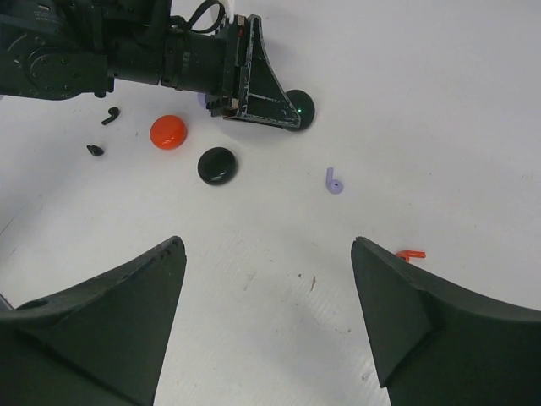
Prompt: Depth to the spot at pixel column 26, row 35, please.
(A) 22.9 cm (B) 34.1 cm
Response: (A) 22.9 cm

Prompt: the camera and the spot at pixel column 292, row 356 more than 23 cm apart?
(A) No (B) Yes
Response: (B) Yes

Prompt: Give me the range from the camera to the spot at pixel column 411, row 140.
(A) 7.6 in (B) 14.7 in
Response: (B) 14.7 in

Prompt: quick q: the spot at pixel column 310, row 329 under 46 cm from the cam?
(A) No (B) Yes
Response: (B) Yes

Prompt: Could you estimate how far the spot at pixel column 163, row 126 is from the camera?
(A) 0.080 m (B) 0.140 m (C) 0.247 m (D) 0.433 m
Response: (D) 0.433 m

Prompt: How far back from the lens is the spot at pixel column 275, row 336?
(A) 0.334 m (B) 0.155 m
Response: (A) 0.334 m

